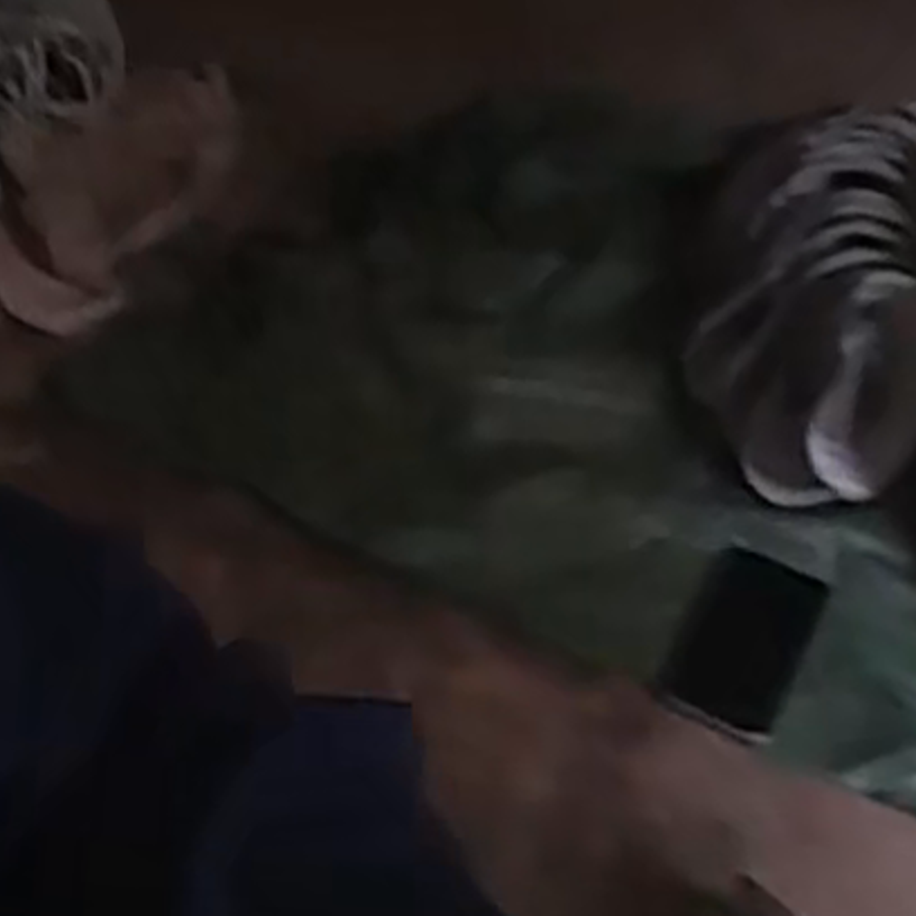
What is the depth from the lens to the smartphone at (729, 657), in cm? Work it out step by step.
Edges: (779, 562), (707, 724)
Physical span across the view ≈ 13.2 cm
Apparent span = √((779 - 707)² + (724 - 562)²) = 177 px
Focal length ≈ 1520 px
Distance = focal length × physical span / apparent span = 1520 × 13.2 / 177 = 113.4 cm
